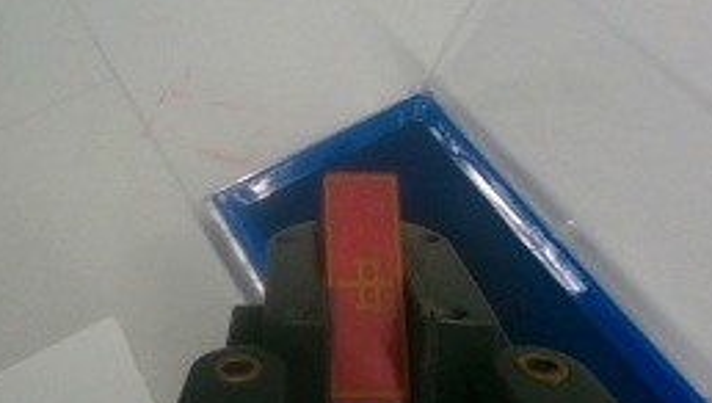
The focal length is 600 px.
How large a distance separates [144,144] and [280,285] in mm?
150

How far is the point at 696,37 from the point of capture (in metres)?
0.253

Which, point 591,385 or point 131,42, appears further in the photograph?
point 131,42

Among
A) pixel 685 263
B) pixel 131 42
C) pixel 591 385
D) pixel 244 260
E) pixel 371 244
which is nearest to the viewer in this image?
pixel 591 385

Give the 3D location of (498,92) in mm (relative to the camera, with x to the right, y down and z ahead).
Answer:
(53, -41, 235)

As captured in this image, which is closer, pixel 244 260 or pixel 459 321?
pixel 459 321

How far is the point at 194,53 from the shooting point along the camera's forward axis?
0.782 ft

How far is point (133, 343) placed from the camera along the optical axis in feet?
0.581

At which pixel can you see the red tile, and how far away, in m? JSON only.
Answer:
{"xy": [365, 282], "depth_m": 0.089}

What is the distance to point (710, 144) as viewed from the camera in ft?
0.743

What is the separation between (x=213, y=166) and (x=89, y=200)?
45mm

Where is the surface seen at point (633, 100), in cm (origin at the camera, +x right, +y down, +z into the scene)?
(10.2, -3.7, 23.5)

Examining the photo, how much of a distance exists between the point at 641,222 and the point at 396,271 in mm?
148

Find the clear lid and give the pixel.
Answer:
(669, 117)

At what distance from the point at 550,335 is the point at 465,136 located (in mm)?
68

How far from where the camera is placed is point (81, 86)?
22.7cm

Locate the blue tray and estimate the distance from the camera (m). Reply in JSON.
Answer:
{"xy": [597, 324], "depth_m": 0.172}

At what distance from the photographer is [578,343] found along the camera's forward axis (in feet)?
0.555

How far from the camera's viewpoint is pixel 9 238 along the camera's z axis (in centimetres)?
19.3

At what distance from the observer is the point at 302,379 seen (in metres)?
0.076
